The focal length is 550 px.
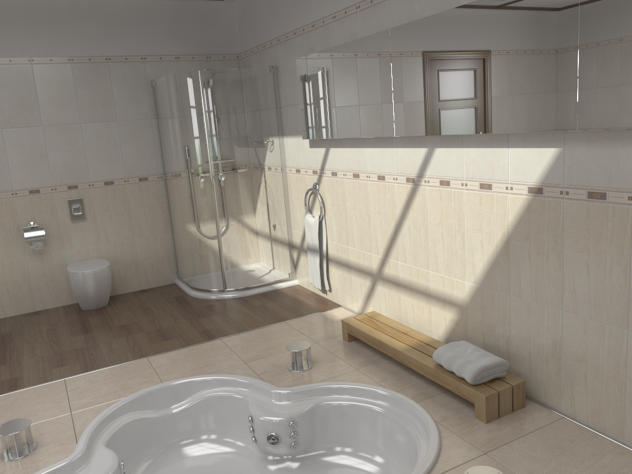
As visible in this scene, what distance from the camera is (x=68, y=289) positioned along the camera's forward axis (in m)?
4.89

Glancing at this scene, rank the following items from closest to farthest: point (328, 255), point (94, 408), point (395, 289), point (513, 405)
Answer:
point (513, 405) < point (94, 408) < point (395, 289) < point (328, 255)

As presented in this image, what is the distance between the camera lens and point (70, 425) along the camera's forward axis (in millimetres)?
2804

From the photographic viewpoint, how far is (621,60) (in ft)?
6.40

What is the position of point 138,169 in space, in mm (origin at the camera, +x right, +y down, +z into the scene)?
(-1631, -621, 5030)

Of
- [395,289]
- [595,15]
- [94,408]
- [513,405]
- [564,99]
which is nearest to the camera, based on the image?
[595,15]

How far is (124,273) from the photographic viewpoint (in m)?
5.11

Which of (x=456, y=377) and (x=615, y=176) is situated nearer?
(x=615, y=176)

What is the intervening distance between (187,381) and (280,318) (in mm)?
1082

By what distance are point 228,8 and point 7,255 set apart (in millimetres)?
2988

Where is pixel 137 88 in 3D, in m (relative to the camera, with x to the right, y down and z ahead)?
(-1.61, -1.34, 4.93)

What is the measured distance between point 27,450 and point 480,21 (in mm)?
2907

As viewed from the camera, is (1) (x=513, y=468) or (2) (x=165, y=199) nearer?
(1) (x=513, y=468)

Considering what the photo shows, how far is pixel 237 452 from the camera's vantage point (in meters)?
3.10

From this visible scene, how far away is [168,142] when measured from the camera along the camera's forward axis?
189 inches

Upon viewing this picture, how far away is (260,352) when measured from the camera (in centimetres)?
353

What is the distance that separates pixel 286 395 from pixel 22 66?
11.6ft

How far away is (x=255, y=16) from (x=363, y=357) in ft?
10.4

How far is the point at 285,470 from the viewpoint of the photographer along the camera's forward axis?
2906mm

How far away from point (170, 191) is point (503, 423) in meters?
3.57

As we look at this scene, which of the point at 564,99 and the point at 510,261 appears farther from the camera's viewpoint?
the point at 510,261

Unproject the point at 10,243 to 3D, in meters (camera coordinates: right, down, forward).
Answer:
(-2.58, 0.05, 4.62)

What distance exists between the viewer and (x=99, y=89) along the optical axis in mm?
4780
